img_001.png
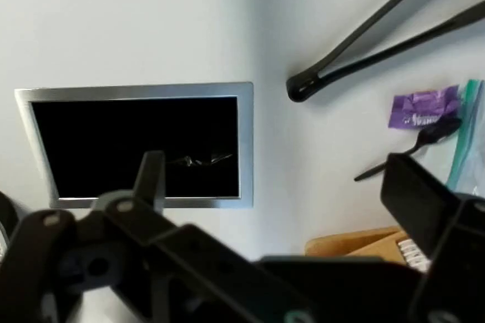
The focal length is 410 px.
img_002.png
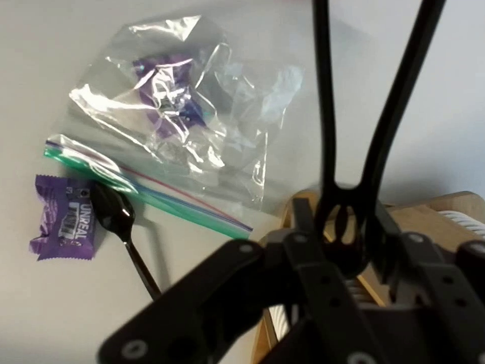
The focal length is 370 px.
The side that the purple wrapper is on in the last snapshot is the left.
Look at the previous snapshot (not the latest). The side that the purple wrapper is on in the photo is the right.
